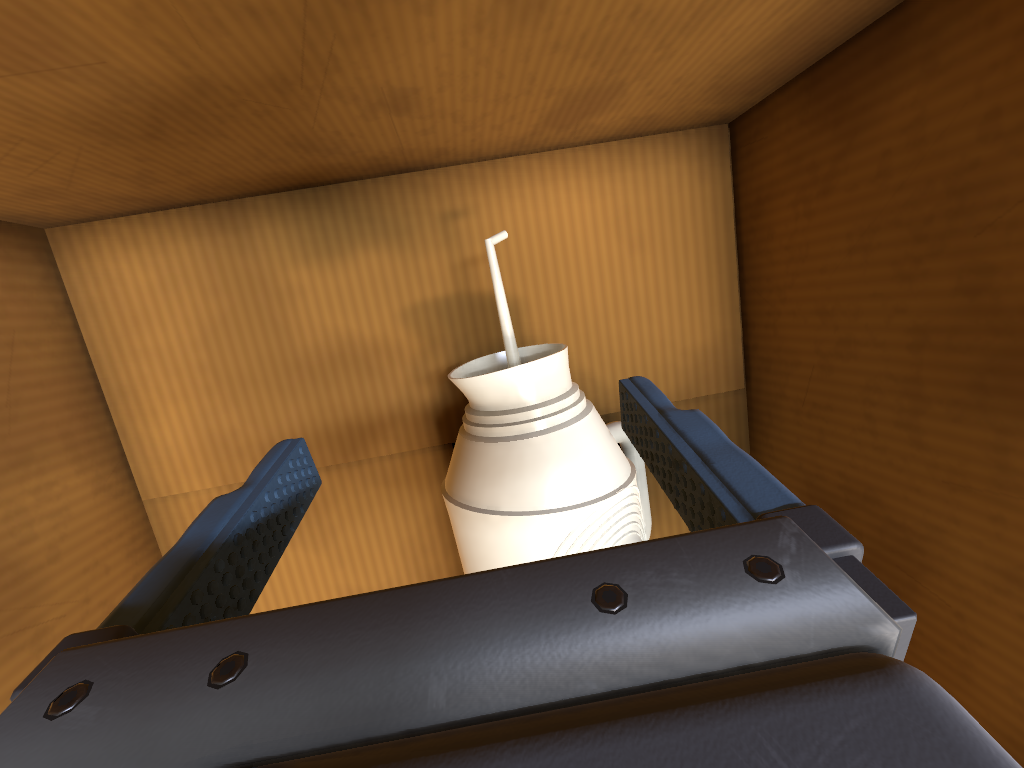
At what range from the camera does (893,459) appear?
253 mm

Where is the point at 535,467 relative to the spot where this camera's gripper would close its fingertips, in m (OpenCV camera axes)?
(0.029, 0.030, 0.087)

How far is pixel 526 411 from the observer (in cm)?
24.6

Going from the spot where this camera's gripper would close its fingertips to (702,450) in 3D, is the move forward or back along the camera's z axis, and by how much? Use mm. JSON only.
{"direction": "back", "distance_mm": 50}

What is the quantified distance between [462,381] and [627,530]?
13.4 cm

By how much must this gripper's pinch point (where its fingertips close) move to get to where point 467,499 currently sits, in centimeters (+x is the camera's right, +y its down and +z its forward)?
(-1.0, 5.1, 9.9)

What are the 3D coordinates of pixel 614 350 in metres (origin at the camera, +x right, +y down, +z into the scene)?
(0.086, -0.028, 0.352)

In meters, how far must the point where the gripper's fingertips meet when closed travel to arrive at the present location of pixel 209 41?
0.171

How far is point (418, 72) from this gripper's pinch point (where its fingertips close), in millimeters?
170

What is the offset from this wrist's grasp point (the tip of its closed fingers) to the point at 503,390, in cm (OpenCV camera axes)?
(1.1, -1.3, 9.5)

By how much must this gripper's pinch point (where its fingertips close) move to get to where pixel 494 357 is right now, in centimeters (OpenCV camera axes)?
(0.3, -3.7, 15.9)

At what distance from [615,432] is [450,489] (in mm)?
143

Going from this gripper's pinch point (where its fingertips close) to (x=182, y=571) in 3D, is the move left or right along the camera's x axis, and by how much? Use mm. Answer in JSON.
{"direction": "left", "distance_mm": 56}

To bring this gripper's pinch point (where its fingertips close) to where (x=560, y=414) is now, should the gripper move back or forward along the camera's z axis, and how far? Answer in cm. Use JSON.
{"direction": "forward", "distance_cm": 9.8}

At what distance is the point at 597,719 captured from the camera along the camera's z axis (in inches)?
1.68

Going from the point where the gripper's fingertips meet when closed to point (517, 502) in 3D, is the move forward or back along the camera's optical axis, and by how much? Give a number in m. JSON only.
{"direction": "forward", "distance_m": 0.083}

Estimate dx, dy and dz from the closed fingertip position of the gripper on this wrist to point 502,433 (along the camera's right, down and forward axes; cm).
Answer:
(1.0, 1.2, 9.7)

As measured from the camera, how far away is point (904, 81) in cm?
21.0

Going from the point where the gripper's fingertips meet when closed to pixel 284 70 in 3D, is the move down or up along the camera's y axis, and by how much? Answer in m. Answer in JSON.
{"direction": "up", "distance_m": 0.149}

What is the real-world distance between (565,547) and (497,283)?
162 millimetres
